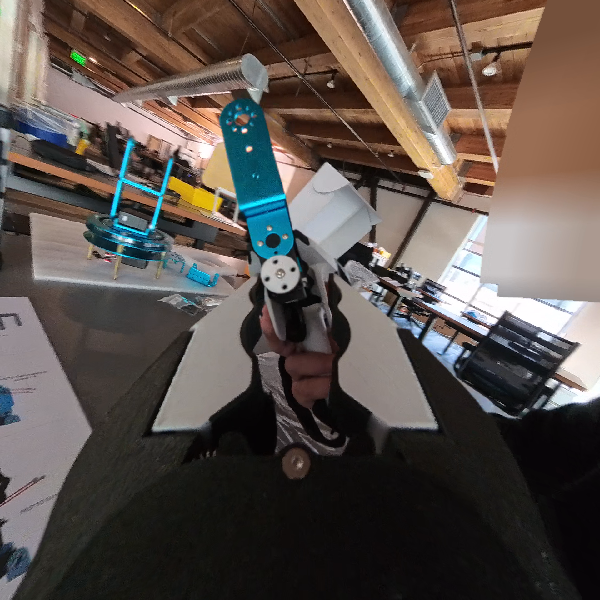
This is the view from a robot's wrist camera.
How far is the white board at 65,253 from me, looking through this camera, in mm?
395 millimetres
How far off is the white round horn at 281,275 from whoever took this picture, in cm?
13.2 centimetres
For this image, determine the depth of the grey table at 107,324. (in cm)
29.7 centimetres
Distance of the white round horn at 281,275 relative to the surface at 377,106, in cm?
439.4 centimetres
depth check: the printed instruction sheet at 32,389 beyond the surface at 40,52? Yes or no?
no
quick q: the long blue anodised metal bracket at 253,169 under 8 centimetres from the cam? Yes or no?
no
